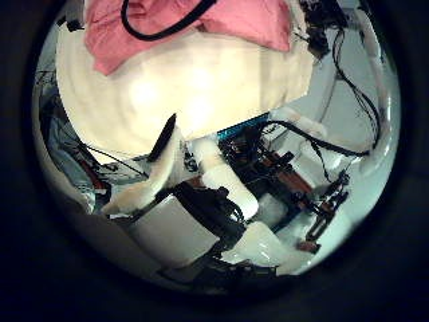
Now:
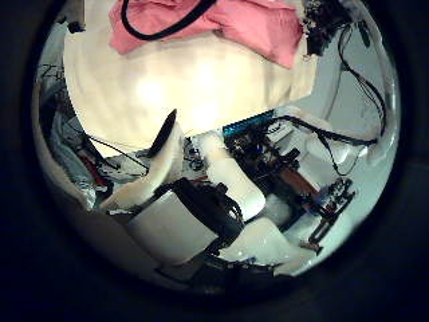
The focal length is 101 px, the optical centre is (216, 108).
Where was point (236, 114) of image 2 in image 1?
[232, 117]
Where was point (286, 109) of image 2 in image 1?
[281, 112]
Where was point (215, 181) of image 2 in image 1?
[214, 185]
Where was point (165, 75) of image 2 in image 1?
[160, 82]
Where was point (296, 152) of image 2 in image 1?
[290, 155]
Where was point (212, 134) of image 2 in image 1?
[208, 138]
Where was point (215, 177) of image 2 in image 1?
[212, 181]
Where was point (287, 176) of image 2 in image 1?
[282, 177]
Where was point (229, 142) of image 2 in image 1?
[224, 145]
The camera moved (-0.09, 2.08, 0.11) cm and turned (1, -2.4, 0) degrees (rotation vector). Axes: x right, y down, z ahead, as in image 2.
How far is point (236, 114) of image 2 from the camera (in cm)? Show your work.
Same point in image 1: (232, 117)
Lens distortion: small
Without the rotation = (232, 117) rotated by (-1, 2.4, 0) degrees = (236, 119)
Parallax in y = 119 − 114 = 5 px, too small to triangulate
Depth ≈ 36.1 cm
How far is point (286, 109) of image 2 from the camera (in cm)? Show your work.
Same point in image 1: (281, 112)
Lens distortion: too large to triangulate
Depth ≈ 47.1 cm
